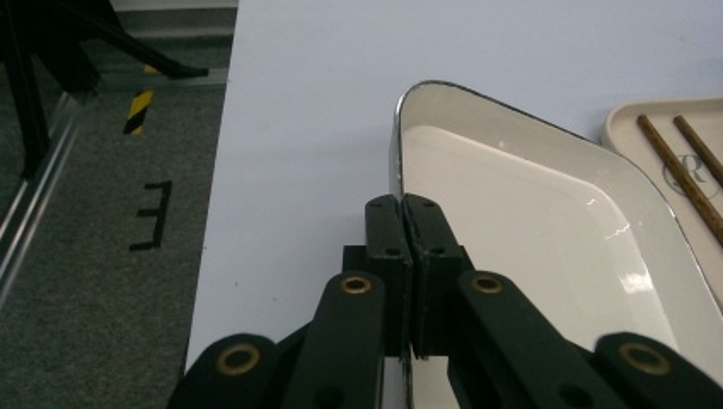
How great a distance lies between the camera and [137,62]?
121.4 centimetres

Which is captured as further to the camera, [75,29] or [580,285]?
[75,29]

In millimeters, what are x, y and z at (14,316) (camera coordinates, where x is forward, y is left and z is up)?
(765, 724, -232)

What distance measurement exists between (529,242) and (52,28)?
130.7 cm

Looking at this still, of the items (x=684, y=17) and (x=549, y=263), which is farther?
(x=684, y=17)

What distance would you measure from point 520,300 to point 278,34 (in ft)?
0.898

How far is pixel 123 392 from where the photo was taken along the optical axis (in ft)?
2.279

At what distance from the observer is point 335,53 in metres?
0.268

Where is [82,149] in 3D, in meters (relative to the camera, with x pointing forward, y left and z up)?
(1.015, 0.774, 0.153)

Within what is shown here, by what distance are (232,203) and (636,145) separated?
0.237 metres

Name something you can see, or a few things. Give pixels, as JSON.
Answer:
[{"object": "dish", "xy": [529, 212]}]

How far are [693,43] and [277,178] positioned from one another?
341 millimetres

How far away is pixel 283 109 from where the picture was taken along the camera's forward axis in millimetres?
233

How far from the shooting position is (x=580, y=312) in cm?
15.9

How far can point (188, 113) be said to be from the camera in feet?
3.613

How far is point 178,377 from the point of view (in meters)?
0.713

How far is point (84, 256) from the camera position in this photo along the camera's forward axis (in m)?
0.841

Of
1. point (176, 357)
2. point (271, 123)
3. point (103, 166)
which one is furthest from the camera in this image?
point (103, 166)
